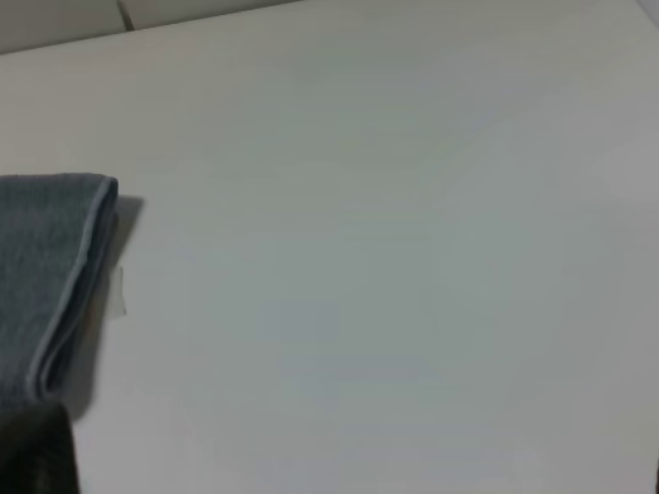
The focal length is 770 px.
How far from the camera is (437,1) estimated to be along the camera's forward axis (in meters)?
0.642

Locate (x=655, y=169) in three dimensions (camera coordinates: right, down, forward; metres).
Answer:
(0.211, -0.050, 0.498)

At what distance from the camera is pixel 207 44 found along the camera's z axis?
63.0cm

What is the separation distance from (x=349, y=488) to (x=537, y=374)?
0.384ft

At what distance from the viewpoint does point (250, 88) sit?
0.589 meters

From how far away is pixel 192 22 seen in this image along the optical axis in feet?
2.141

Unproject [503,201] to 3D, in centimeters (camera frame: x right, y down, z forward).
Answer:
(11.2, -3.0, 49.2)

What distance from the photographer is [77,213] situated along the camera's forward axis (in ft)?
1.628

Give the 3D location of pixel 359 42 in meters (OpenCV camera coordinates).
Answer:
(0.024, -0.163, 0.615)

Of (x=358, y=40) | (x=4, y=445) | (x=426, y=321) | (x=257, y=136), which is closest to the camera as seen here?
(x=4, y=445)

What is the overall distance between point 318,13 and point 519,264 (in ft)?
1.000

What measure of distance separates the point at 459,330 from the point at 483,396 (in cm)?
4.2

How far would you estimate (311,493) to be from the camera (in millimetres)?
377

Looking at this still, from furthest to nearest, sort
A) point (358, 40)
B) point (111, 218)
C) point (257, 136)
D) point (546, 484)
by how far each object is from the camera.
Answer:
point (358, 40), point (257, 136), point (111, 218), point (546, 484)

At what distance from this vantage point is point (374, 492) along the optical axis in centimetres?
37.5

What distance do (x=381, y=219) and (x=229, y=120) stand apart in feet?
0.495

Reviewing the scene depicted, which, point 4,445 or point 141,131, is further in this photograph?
point 141,131

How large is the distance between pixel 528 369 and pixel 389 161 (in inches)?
7.10

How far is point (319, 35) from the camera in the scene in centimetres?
62.6

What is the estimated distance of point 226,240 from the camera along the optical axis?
49.0 cm

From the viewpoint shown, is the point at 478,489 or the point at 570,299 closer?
the point at 478,489

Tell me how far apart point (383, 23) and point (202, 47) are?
0.487 ft

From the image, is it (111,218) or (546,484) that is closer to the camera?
(546,484)
